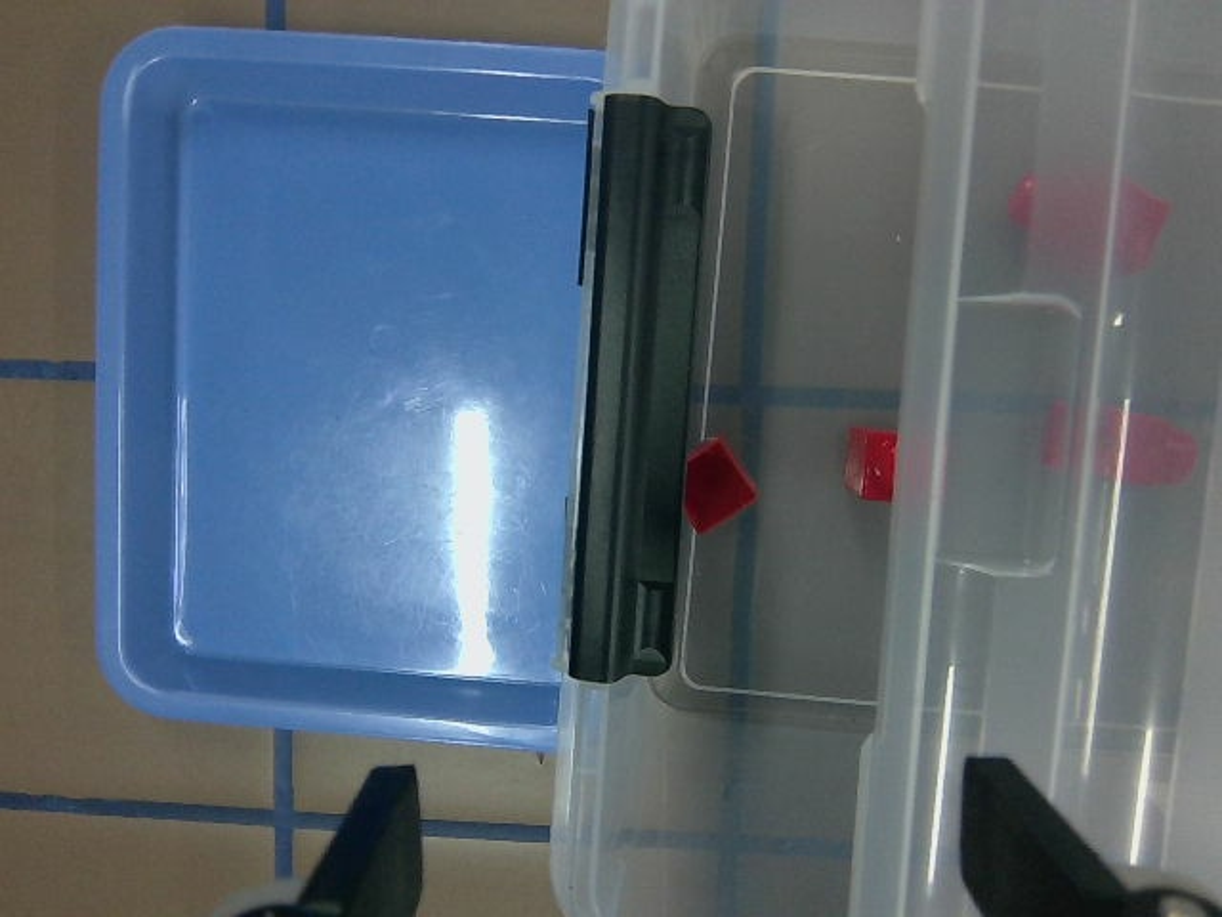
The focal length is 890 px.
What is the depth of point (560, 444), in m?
0.443
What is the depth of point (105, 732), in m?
0.474
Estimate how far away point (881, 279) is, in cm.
42.7
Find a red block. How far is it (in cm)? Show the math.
Location: (871, 447)
Opposite edges: (867, 500), (873, 431)
Span in the image = sqrt((873 - 867)^2 + (500 - 431)^2) = 69 px
True span ≈ 3.1 cm
Distance from the camera = focal length * true span / span in the image = 890 * 3.1 / 69 = 40.0 cm
